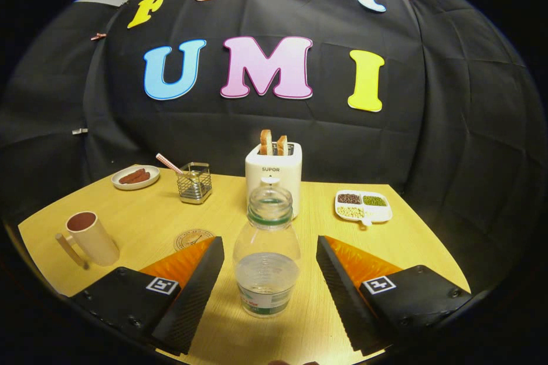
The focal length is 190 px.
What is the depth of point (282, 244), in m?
0.13
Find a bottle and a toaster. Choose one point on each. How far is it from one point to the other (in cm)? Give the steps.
Bottle: pixel (266, 246), depth ≈ 13.2 cm
Toaster: pixel (271, 170), depth ≈ 39.9 cm
Gap in the image plane ≈ 5.2 cm
Depth gap = 39.9 - 13.2 = 26.7 cm
Straight-line distance = √(gap in the image plane² + depth gap²) = √(5.2² + 26.7²) = 27.2 cm
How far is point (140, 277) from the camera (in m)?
0.06
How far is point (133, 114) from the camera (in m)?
0.75
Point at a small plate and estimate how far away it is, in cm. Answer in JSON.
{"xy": [152, 169], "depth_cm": 69.3}
